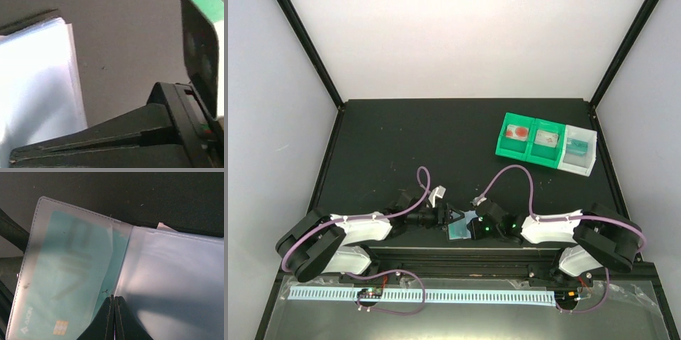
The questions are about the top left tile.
- Am I right that pixel (7, 76) is closer to the camera than pixel (138, 31), or not? (yes/no)
= yes
- Distance of the upright sleeve located at (24, 87) from the lens, in cm?
= 15.1
- depth of pixel (108, 24)
(Unit: cm)
= 25.6
- Pixel (31, 108) is it farther from camera than pixel (210, 63)? (yes/no)
= yes
- How far away does pixel (100, 9) sit from the point where this was shot, in cm?
= 24.4
- what is distance of pixel (38, 147) to the camera
(Unit: cm)
= 14.1
